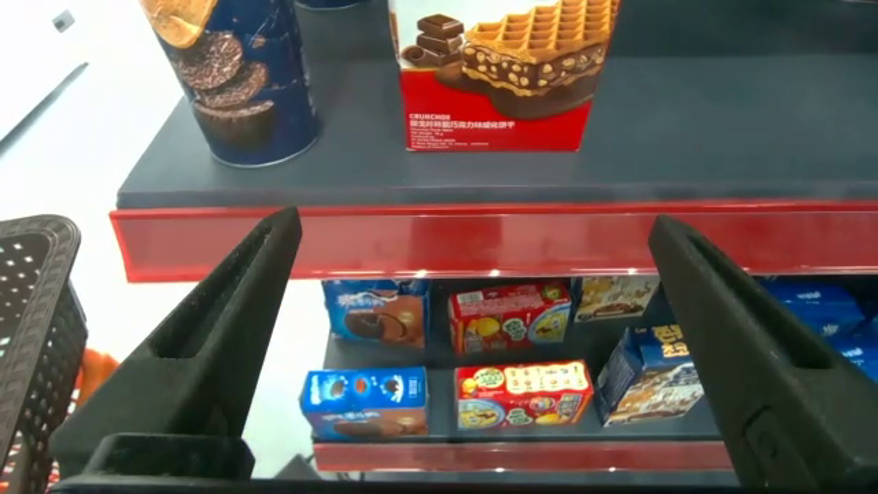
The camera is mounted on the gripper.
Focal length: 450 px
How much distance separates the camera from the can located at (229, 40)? 0.203 meters
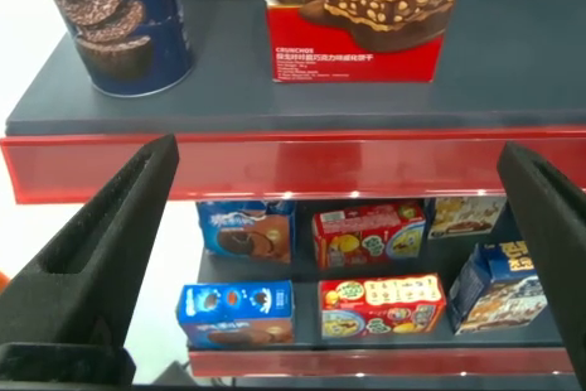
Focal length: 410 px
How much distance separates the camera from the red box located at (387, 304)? 0.500 meters
